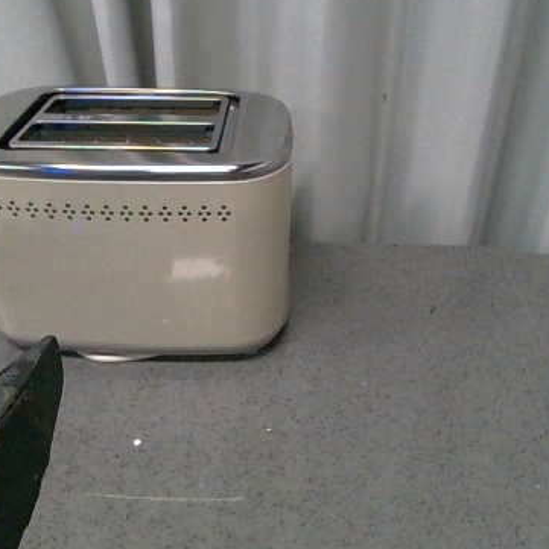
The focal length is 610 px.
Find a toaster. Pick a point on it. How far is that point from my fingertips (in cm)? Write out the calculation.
Where the fingertips would meet: pixel (296, 353), depth ≈ 10.0 cm
Toaster: pixel (125, 224), depth ≈ 42.1 cm
Ahead = object depth − fingertip depth = 42.1 − 10.0 = 32.1 cm
Right of the fingertips ≈ -9.3 cm
Down from the fingertips ≈ -1.8 cm
Distance = √(ahead² + right² + down²) = √(32.1² + (-9.3)² + (-1.8)²) = 33.5 cm
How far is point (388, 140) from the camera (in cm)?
64.9
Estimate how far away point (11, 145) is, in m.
0.430
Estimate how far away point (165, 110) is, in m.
0.499
